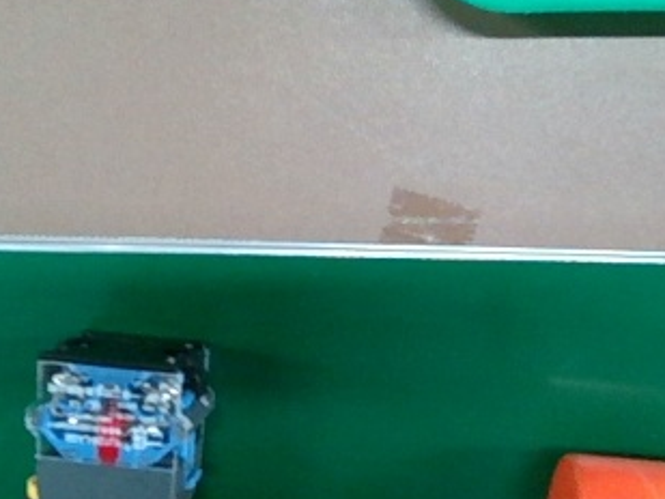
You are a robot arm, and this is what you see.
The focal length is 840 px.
From the camera's viewpoint, is the surface at (x=653, y=478) closer in than the surface at (x=373, y=211)? Yes
For my depth test, please say which of the surface at (x=69, y=472) and the surface at (x=16, y=347) is the farther object. surface at (x=16, y=347)
For the surface at (x=347, y=134) and the surface at (x=356, y=452), how much farther from the camera is the first? [inches] 2.5
i need the depth for the surface at (x=597, y=497)
[inches] 7.1
